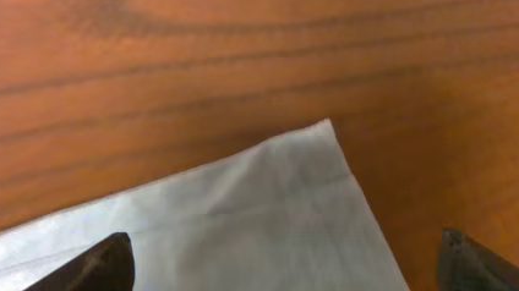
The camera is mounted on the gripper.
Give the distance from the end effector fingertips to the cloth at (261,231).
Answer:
34 millimeters
